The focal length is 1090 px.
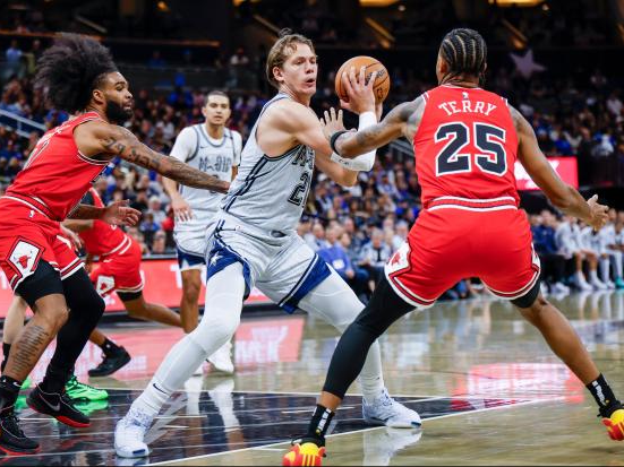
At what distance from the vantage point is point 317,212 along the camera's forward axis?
21267 millimetres

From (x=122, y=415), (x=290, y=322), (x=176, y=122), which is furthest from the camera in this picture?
(x=176, y=122)

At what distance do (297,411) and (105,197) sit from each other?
12109 mm

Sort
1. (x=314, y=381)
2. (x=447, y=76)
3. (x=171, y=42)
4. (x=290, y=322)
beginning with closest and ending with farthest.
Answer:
(x=447, y=76), (x=314, y=381), (x=290, y=322), (x=171, y=42)

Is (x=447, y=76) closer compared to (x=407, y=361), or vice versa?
(x=447, y=76)

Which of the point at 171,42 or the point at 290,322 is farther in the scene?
the point at 171,42

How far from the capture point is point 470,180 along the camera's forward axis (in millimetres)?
5506

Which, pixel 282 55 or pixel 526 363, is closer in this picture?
pixel 282 55

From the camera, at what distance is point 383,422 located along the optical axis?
6.63 m

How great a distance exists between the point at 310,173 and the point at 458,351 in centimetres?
504

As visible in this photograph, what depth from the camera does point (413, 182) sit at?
2600 cm

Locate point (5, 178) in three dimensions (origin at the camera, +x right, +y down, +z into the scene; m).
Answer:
(-5.51, -1.00, 19.51)

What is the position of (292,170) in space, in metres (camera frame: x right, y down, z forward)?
(-0.11, -0.37, 6.37)

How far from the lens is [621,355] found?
10.1 m

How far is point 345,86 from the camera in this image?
609cm

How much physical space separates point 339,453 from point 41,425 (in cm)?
227

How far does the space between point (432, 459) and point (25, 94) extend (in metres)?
20.2

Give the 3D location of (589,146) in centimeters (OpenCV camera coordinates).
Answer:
(762, -239, 2996)

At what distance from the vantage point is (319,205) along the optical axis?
71.1 ft

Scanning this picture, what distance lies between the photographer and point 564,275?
23.3 meters

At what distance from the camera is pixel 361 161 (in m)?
5.92

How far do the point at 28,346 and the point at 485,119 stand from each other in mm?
2872

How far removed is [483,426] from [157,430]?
1942 mm
